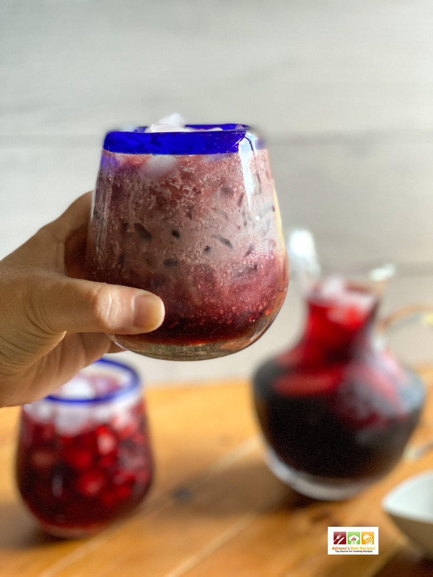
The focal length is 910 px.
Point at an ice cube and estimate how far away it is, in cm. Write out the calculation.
Position in the image: (169, 124)
Endpoints: (146, 128), (193, 128)
Span in pixels = 193 - 146 = 47 px
True span ≈ 2.4 cm
Depth = focal length × true span / span in pixels = 910 × 2.4 / 47 = 46.5 cm
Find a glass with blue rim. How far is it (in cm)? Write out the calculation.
Position in the image: (190, 236)
Endpoints: (162, 133), (224, 354)
Span in pixels = √((224 - 162)² + (354 - 133)²) = 230 px
True span ≈ 11.5 cm
Depth = focal length × true span / span in pixels = 910 × 11.5 / 230 = 45.5 cm
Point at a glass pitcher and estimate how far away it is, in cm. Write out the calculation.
Position in the image: (335, 390)
Endpoints: (311, 237), (335, 498)
Span in pixels = √((335 - 311)² + (498 - 237)²) = 262 px
True span ≈ 20.5 cm
Depth = focal length × true span / span in pixels = 910 × 20.5 / 262 = 71.2 cm
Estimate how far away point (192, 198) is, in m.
0.45
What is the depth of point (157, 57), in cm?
91.3
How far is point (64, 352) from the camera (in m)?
0.62
